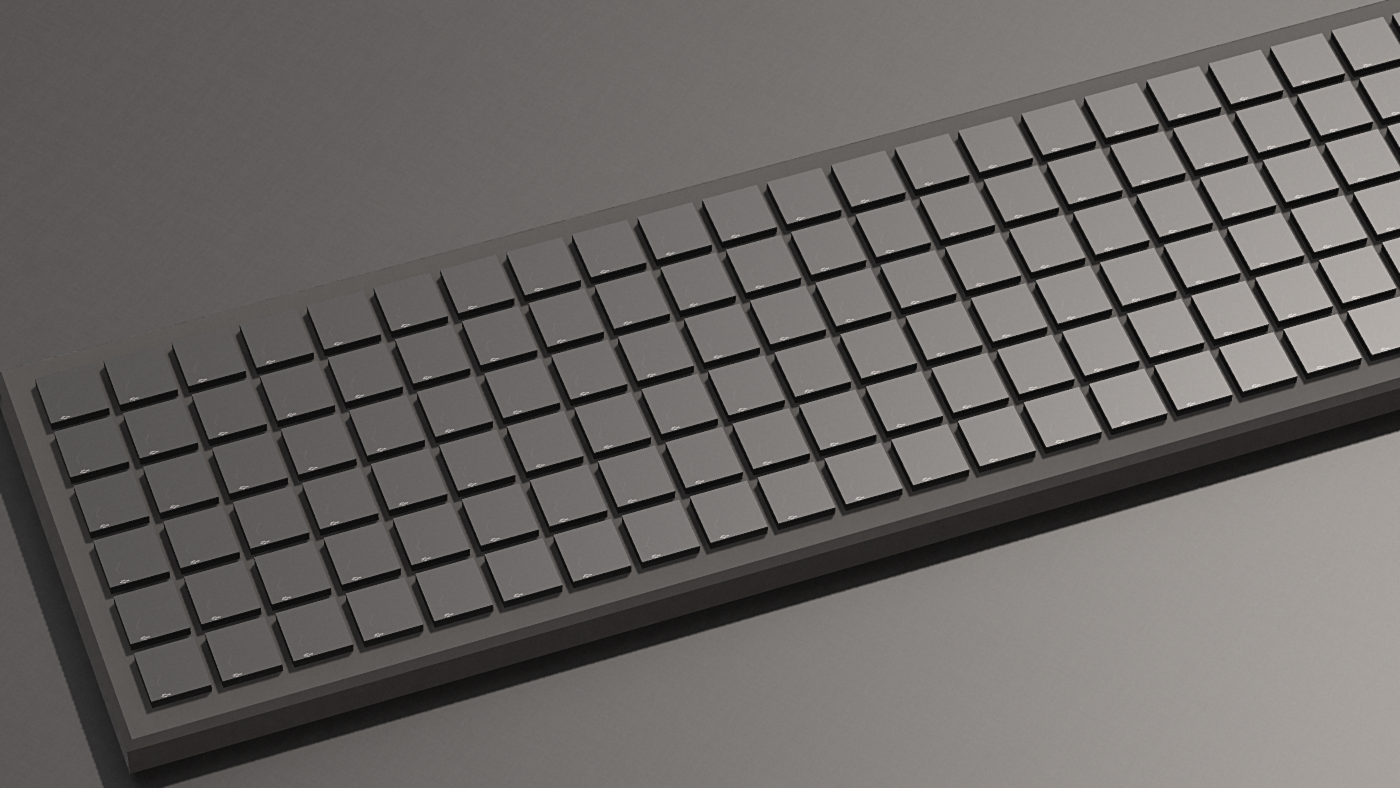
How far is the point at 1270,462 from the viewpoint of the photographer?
1398 mm

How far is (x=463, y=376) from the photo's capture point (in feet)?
4.574

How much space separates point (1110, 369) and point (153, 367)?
25.7 cm

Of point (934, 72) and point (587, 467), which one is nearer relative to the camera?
point (587, 467)

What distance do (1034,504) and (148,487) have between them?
0.235m

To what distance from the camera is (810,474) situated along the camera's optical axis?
4.501 ft

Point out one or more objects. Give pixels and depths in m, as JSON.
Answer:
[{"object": "keyboard", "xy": [722, 386], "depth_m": 1.390}]

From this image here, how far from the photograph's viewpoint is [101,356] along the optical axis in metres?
1.397

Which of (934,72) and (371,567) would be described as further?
(934,72)

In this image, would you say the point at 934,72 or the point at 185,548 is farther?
the point at 934,72

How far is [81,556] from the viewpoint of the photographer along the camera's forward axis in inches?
53.37

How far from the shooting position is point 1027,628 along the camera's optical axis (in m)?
1.363

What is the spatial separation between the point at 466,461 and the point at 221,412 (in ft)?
0.221

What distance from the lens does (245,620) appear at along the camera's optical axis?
1344 millimetres

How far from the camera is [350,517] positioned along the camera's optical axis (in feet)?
4.465

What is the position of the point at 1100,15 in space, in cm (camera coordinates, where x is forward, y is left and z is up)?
(149.7, -11.6, 10.9)

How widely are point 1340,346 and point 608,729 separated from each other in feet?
0.749

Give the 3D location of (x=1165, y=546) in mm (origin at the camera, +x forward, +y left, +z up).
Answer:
(1380, -124, -41)
